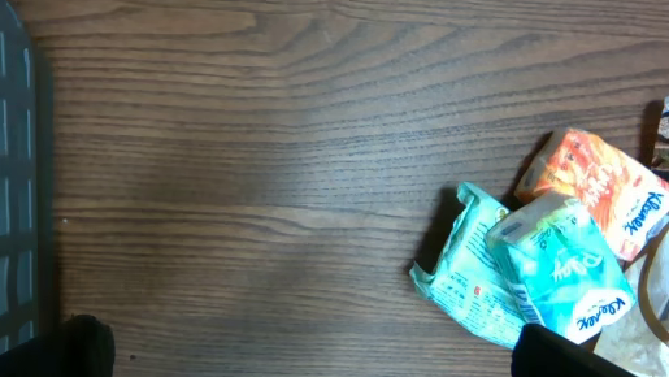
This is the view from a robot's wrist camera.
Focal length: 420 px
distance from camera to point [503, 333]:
0.25 metres
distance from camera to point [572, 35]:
0.29 metres
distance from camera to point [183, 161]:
0.26 metres
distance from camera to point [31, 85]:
0.21 metres
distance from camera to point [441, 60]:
0.28 metres
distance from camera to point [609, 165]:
0.26 metres
